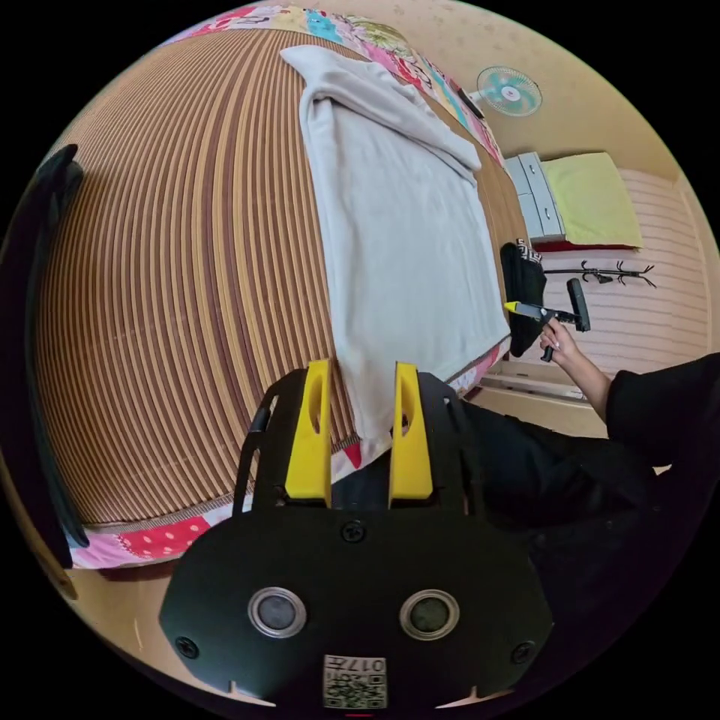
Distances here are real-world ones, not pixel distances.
Can you measure the spot at pixel (x=412, y=237) to the spot at pixel (x=175, y=416)?
Answer: Straight-line distance, the spot at pixel (x=412, y=237) to the spot at pixel (x=175, y=416): 26.8 centimetres.
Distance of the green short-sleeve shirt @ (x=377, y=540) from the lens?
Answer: There isn't a green short-sleeve shirt in this view.
